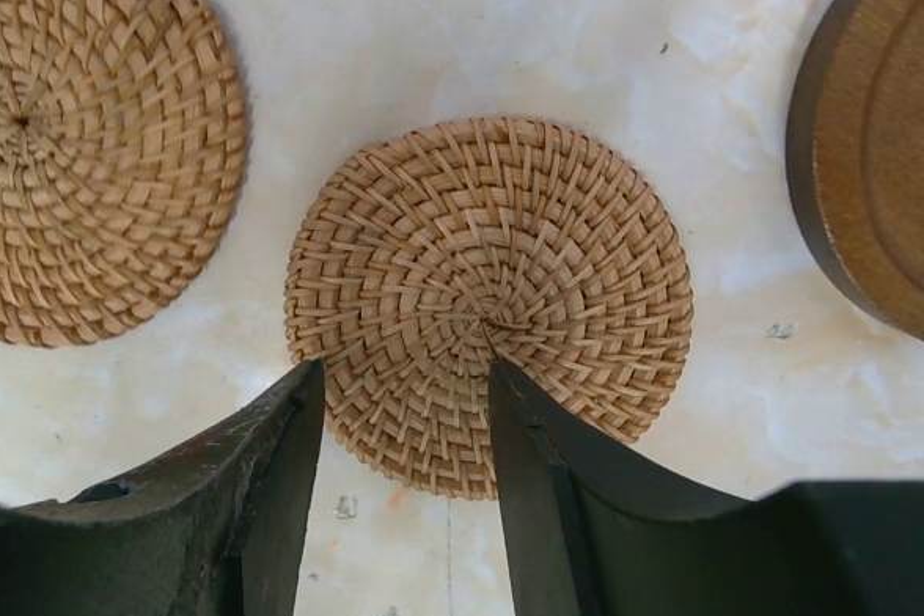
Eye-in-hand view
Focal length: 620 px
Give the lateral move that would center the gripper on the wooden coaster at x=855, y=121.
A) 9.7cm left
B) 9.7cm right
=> B) 9.7cm right
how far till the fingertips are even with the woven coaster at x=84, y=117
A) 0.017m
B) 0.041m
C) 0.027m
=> B) 0.041m
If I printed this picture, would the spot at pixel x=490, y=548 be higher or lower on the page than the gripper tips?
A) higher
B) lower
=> B) lower
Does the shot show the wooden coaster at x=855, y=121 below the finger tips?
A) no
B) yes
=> A) no
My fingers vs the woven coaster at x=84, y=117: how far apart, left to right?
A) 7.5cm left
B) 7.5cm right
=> A) 7.5cm left
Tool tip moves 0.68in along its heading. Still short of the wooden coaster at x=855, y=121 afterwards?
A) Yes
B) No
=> A) Yes
